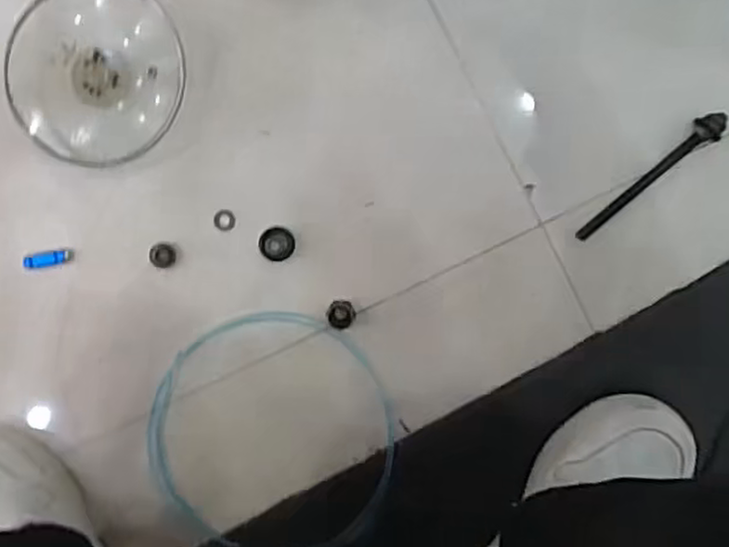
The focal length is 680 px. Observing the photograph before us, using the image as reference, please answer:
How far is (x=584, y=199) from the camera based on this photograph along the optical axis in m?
0.594

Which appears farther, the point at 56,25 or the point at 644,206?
the point at 644,206

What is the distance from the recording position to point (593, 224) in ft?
1.949

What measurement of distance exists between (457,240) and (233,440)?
10.44 inches

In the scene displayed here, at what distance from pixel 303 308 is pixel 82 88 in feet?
0.882

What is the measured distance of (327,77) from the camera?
1.886 feet

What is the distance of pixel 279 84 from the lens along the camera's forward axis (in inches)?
22.88

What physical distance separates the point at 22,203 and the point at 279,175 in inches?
9.19

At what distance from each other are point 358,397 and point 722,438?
0.267m

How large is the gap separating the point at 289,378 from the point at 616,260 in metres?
0.293

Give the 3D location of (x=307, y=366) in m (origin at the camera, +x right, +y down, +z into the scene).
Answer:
(-0.051, 0.081, 0.599)

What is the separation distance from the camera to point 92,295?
0.591 metres

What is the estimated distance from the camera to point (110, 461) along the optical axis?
60.3cm

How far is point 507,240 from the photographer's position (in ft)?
1.975

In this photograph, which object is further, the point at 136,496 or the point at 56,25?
the point at 136,496

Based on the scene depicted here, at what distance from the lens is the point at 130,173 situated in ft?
1.906

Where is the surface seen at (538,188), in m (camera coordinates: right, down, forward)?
(0.143, -0.073, 0.595)

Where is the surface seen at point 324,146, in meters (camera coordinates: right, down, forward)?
(-0.036, -0.110, 0.584)

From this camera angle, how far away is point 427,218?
1.946 ft

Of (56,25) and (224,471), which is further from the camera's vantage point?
(224,471)

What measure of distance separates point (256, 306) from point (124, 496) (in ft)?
0.700
